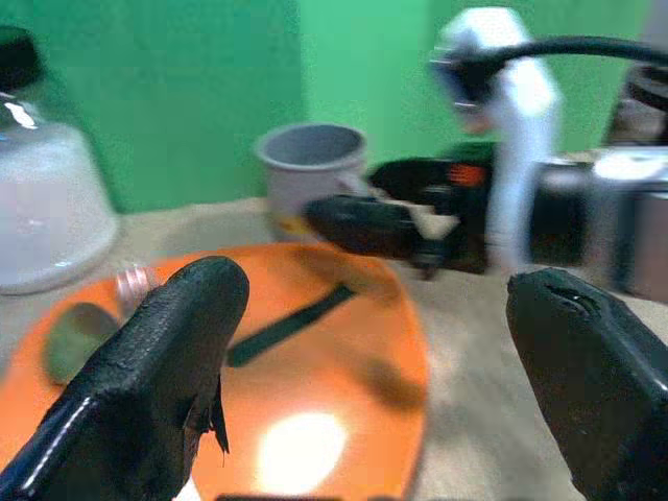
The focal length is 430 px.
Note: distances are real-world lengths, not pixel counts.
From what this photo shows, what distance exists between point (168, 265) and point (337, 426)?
185mm

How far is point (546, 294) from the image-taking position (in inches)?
3.33

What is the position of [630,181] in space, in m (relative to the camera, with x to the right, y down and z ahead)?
(0.102, -0.024, 0.148)

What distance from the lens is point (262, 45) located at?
340 mm

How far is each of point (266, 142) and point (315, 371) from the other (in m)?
0.187

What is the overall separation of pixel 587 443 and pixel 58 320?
0.280m

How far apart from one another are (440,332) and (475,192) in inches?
4.70

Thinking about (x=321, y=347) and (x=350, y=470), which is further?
(x=321, y=347)

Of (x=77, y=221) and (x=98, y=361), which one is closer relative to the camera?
(x=98, y=361)

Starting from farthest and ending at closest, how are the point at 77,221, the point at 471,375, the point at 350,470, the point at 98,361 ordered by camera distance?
the point at 77,221 > the point at 471,375 > the point at 350,470 > the point at 98,361

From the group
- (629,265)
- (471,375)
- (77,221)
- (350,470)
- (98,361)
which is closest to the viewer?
(98,361)

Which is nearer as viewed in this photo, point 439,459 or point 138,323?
point 138,323

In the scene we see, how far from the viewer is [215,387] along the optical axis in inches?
3.37

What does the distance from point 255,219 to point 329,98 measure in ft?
0.415

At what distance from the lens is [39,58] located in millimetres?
267

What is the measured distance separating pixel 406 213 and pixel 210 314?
0.145 meters

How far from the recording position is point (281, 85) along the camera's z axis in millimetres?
361

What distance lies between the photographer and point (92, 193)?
1.028ft

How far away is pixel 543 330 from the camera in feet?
0.280

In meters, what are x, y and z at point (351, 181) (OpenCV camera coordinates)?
(0.009, -0.048, 0.295)

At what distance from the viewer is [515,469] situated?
0.673 ft

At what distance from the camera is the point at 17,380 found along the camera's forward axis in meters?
0.230

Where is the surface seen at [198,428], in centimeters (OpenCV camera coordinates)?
(-2.5, 3.2, 7.7)
